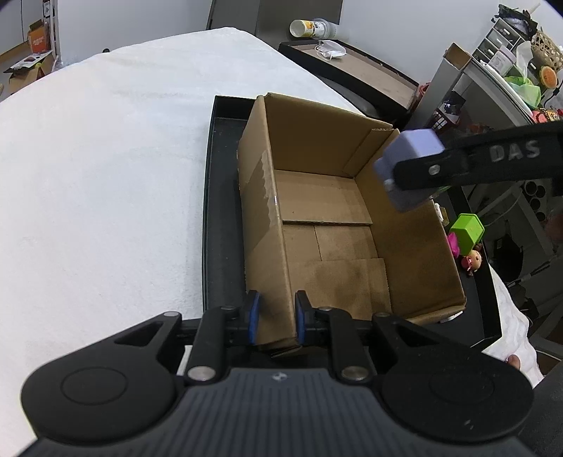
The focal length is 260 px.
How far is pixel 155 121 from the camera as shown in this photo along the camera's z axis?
0.298 meters

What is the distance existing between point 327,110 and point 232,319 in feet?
0.671

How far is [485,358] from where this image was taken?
0.171ft

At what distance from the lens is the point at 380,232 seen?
26.6 cm

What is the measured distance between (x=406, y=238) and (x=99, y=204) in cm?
30.6

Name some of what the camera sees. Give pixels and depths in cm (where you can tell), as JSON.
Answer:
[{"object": "black tray", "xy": [214, 218]}, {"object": "open cardboard box", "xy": [261, 197], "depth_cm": 17.6}]

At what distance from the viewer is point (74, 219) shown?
0.675 feet

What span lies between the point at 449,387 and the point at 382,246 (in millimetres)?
227

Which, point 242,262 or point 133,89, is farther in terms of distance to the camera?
point 133,89

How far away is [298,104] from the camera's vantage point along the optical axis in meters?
0.214

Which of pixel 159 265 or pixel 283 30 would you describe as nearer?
pixel 159 265

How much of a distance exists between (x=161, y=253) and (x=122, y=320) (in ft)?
0.232

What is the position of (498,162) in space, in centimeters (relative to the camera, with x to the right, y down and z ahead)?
(9.4, -3.1, 8.0)

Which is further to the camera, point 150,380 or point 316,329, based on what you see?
point 316,329

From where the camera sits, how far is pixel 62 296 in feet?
0.557

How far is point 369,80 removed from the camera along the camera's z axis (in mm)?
633

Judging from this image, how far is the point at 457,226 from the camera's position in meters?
0.334

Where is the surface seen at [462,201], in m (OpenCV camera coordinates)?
(0.327, -0.059, 0.382)
